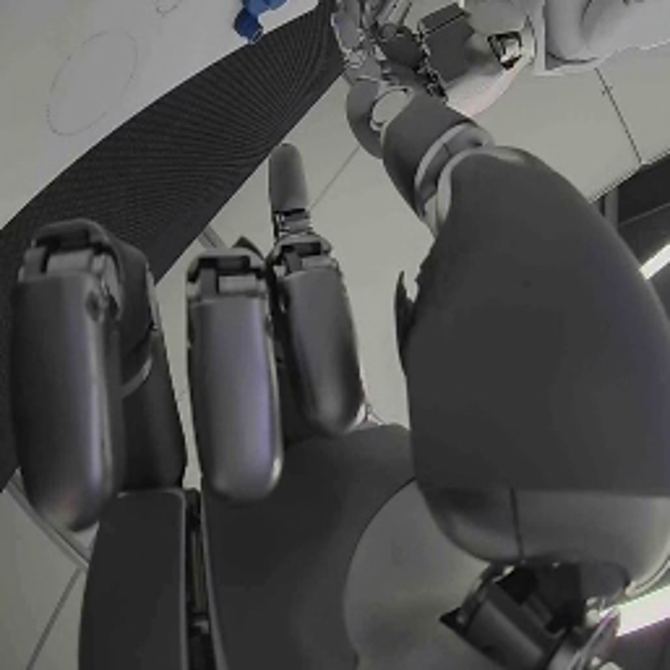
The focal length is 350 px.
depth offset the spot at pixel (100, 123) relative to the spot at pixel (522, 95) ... -89 cm
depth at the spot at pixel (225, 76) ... 34 cm
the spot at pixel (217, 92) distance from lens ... 35 cm
